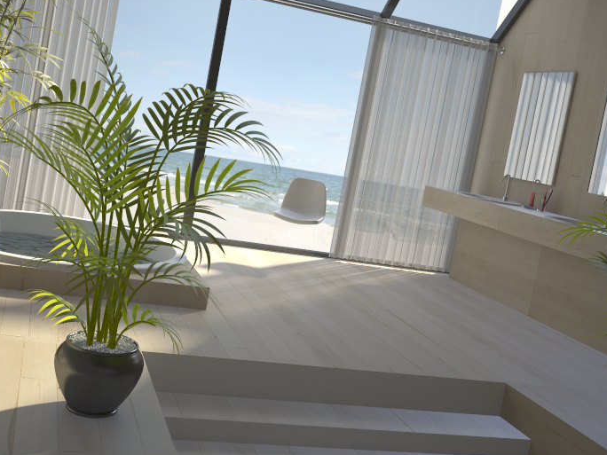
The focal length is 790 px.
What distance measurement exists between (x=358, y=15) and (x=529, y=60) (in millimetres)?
1472

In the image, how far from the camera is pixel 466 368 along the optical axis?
4.16 meters

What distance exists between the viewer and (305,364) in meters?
3.68

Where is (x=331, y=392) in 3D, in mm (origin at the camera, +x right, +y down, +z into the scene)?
(129, 767, 3729)

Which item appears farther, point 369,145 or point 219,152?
point 219,152

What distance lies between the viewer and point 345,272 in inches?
248

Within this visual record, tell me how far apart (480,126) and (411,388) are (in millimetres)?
3666

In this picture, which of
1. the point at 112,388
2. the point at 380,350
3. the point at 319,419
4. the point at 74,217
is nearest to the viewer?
the point at 112,388

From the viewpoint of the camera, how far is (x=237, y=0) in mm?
16253

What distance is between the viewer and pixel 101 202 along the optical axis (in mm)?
2496

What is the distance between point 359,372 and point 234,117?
1555mm

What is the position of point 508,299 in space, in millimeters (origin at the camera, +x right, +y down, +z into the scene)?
(1583, 550, 6172)

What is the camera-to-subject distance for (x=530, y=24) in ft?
21.5

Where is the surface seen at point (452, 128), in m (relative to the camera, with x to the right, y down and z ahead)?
(1.30, -0.87, 6.88)

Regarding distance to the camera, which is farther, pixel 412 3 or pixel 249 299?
pixel 412 3

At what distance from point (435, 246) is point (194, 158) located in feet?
7.49

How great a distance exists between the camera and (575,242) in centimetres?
491

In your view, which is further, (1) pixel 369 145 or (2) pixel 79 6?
(1) pixel 369 145

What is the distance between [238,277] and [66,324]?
1877 millimetres

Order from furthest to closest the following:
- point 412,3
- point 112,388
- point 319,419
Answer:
point 412,3 → point 319,419 → point 112,388

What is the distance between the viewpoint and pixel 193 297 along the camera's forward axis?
428 cm

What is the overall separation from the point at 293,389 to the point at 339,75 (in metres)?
13.7

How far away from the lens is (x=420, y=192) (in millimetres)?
6888
